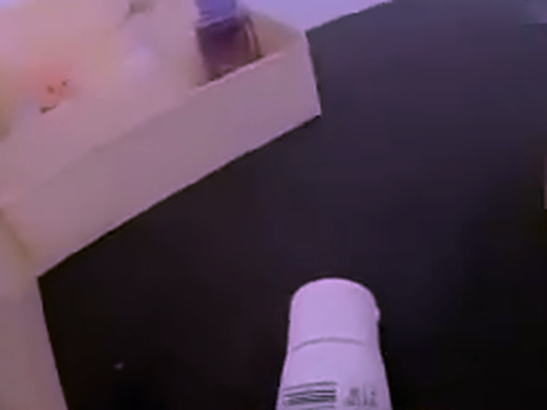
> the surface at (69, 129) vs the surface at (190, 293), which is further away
The more distant is the surface at (69, 129).
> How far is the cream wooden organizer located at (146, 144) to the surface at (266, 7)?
That's roughly 32.9 cm.
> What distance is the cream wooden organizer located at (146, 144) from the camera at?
Roughly 25.3 cm.
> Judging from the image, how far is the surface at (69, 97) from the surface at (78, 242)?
roughly 12.5 cm
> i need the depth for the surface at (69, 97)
Maybe 31.2 cm.
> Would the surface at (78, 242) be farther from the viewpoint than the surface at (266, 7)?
No
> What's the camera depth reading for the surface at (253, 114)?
Approximately 28.3 cm.
